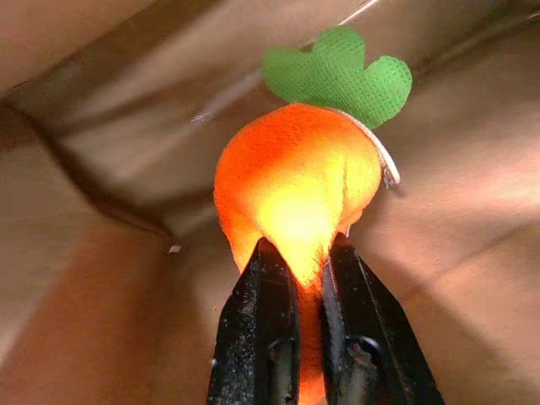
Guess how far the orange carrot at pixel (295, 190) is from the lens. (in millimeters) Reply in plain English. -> Roughly 82 millimetres.
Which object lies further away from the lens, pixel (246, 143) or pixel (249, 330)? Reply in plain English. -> Pixel (246, 143) is further away.
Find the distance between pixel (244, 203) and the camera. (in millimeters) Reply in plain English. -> It's roughly 90 millimetres from the lens.
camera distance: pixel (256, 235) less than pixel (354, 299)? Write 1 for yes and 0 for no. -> 0
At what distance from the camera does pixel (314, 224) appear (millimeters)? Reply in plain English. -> Somewhere near 80 millimetres.
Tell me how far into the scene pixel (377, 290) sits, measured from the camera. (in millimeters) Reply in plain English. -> The depth is 74 millimetres.
